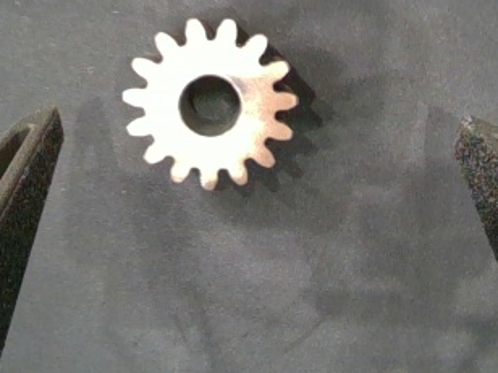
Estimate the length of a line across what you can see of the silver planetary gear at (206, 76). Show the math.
Real size ~ 3.6 cm
Edge pixels: (198, 22), (221, 170)
Apparent size = sqrt((221 - 198)**2 + (170 - 22)**2) = 150 px
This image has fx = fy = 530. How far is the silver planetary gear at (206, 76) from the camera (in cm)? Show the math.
Distance = focal length * real size / apparent size = 530 * 3.6 / 150 = 12.7 cm
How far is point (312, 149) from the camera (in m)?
0.154
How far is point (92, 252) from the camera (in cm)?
16.3
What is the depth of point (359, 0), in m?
0.144
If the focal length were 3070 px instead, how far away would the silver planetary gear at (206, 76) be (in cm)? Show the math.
Distance = focal length * real size / apparent size = 3070 * 3.6 / 150 = 73.7 cm
